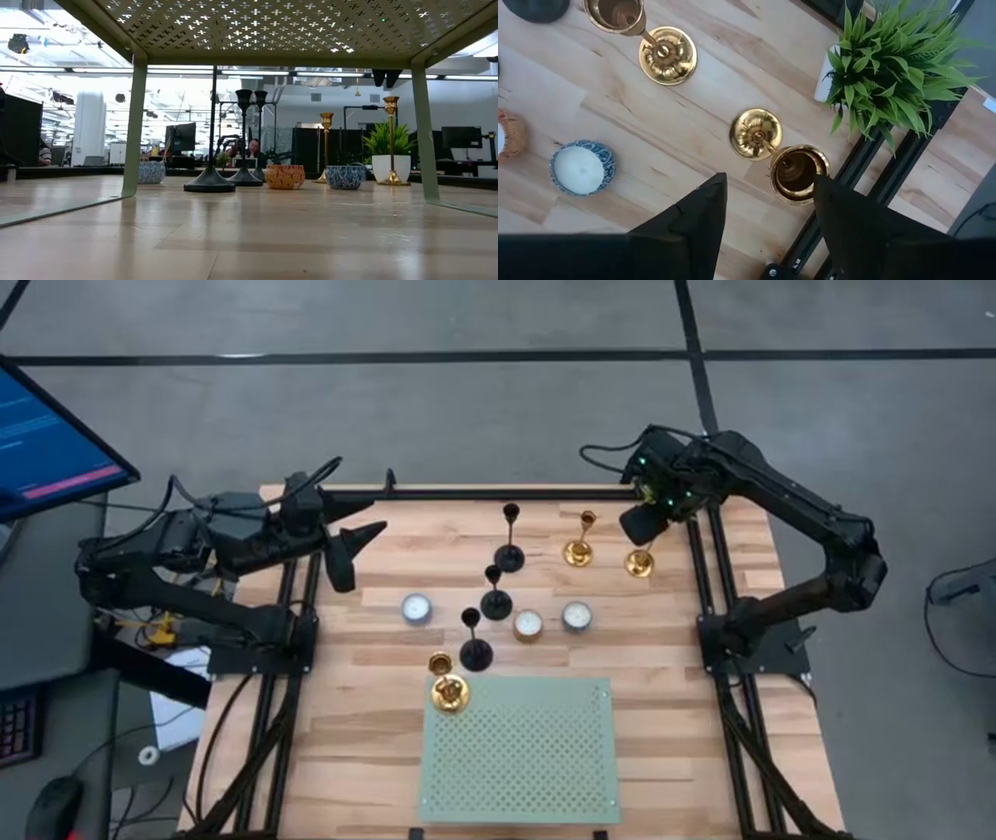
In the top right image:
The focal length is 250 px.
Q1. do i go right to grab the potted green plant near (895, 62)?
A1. yes

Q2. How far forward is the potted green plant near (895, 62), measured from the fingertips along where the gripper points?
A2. Something like 0.095 metres.

